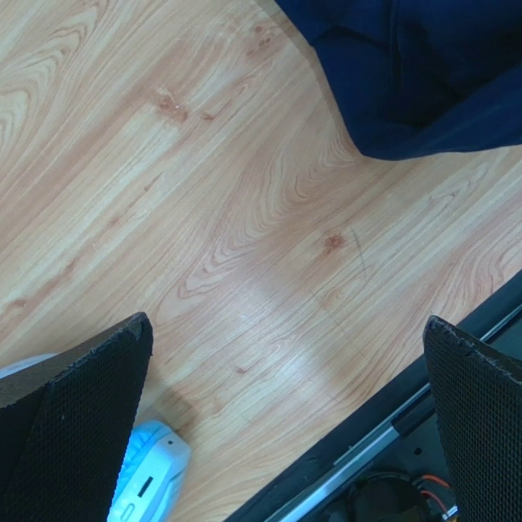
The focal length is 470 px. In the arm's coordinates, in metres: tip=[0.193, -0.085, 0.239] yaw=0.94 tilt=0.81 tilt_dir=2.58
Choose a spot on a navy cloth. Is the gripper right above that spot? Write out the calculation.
Navy cloth: pixel (463, 75)
Spot straight below the gripper: (308, 269)
Error right in the image ≈ 0.117 m
Error up in the image ≈ 0.151 m
Image right, in the arm's axes = (cos(yaw), sin(yaw)) = (cos(0.94), sin(0.94)) = (0.590, 0.808)
Image up, in the arm's axes = (-sin(yaw), cos(yaw)) = (-0.808, 0.590)
Move = error right × image right + error up × image up = 0.117 × (0.590, 0.808) + 0.151 × (-0.808, 0.590) = (-0.053, 0.184) m
New position = tip + move = (0.193, -0.085) + (-0.053, 0.184) = (0.140, 0.099) m
Length of the move = √((-0.053)² + 0.184²) = 0.191 m
Lined up (within 0.02 m)? 0.191 ≥ 0.02, so no
